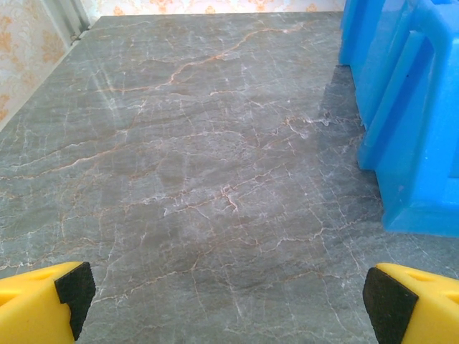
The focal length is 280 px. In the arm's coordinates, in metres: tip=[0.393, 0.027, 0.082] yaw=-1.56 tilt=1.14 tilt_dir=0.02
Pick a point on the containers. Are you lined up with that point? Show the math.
Containers: at (405, 142)
Spot straight below the gripper: (235, 324)
Offset right in the image ≈ 0.091 m
Offset up in the image ≈ 0.071 m
Image right, in the arm's axes = (cos(yaw), sin(yaw)) = (cos(-1.56), sin(-1.56)) = (0.011, -1.000)
Image up, in the arm's axes = (-sin(yaw), cos(yaw)) = (1.000, 0.011)
Move = offset right × image right + offset up × image up = 0.091 × (0.011, -1.000) + 0.071 × (1.000, 0.011) = (0.072, -0.090) m
New position = tip + move = (0.393, 0.027) + (0.072, -0.090) = (0.465, -0.063) m
Distance to move = √(0.072² + (-0.090)²) = 0.115 m
Lined up (within 0.02 m)? 0.115 ≥ 0.02, so no
